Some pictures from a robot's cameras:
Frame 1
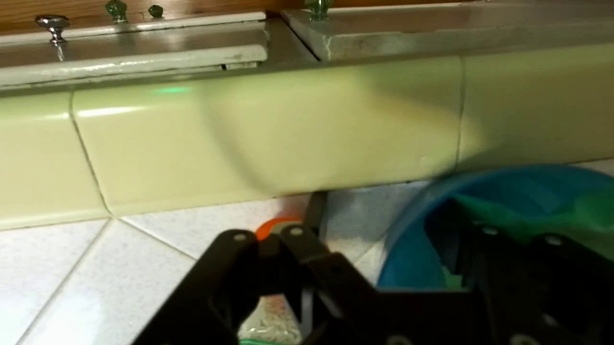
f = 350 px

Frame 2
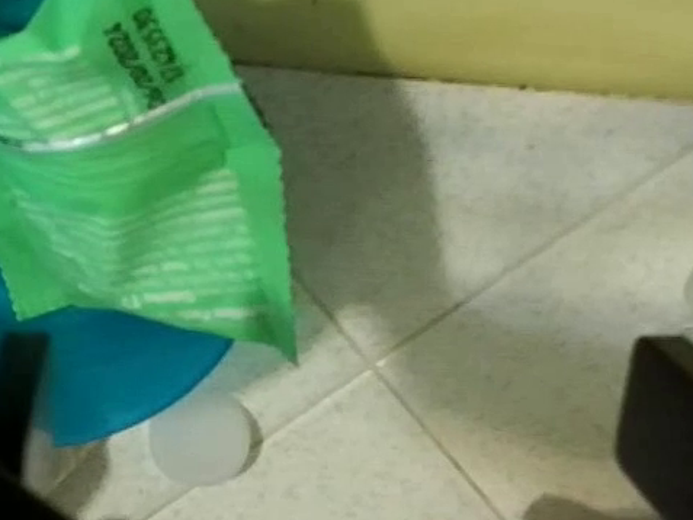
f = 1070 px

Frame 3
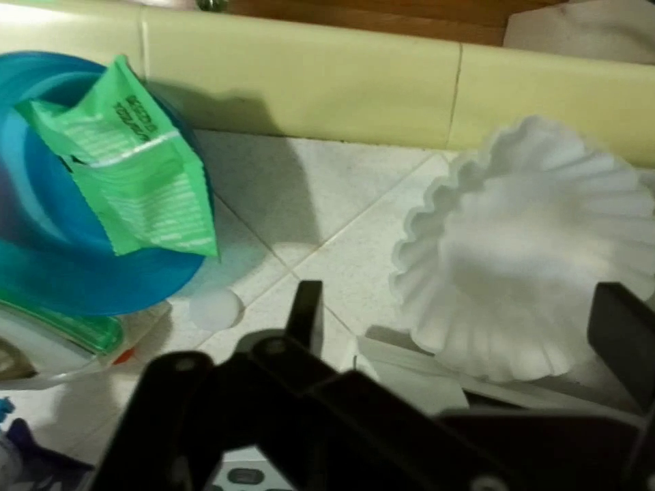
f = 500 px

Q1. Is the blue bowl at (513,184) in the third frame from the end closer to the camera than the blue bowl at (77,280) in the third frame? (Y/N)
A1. Y

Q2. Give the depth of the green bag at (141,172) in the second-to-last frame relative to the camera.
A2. roughly 20.5 centimeters

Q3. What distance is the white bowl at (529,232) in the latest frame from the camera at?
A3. roughly 28.8 centimeters

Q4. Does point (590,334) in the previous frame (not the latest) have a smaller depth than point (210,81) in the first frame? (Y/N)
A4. N

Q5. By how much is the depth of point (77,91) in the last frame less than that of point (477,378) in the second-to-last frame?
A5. 5.9 centimeters

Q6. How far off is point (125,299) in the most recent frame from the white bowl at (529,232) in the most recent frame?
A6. roughly 22.4 centimeters

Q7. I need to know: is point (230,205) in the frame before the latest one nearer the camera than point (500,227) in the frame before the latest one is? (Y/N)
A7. Y

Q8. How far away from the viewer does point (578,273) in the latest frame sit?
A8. roughly 29.8 centimeters

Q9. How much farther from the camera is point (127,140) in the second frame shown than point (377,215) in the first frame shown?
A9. 2.7 centimeters

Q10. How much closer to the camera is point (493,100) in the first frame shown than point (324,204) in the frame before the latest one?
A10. 12.2 centimeters

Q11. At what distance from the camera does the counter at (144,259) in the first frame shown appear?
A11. roughly 17.0 centimeters

